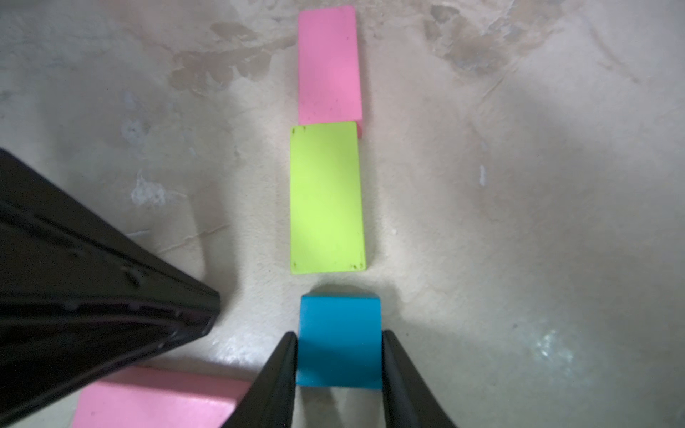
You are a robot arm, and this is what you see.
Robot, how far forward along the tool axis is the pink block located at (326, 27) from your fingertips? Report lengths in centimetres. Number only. 8.0
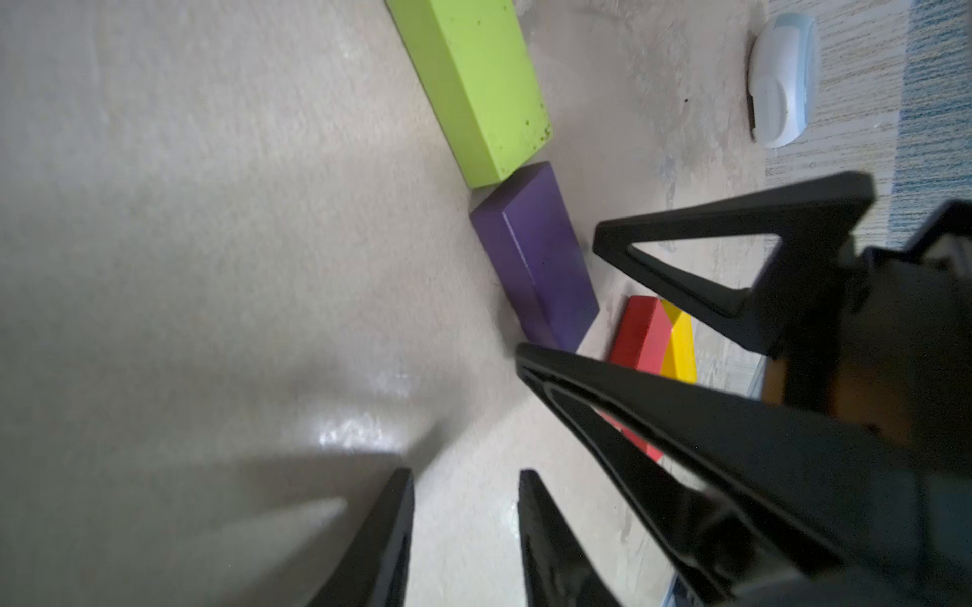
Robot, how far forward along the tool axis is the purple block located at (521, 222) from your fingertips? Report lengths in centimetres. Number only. 3.9
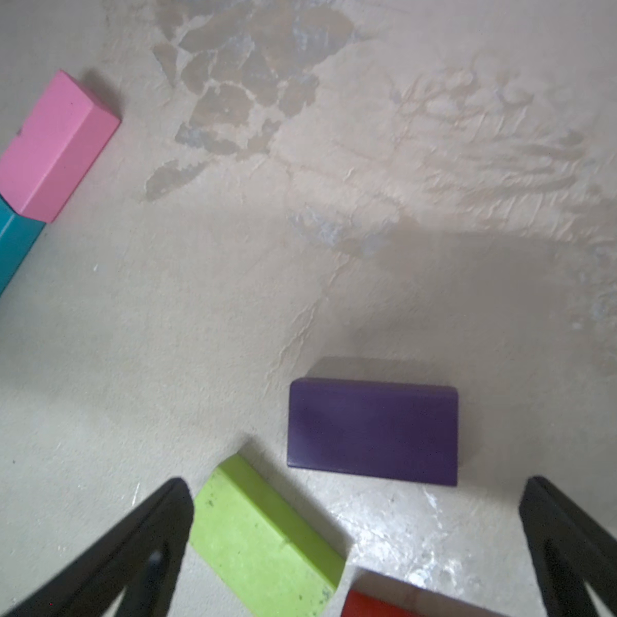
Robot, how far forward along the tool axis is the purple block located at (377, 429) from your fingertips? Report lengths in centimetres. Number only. 2.9
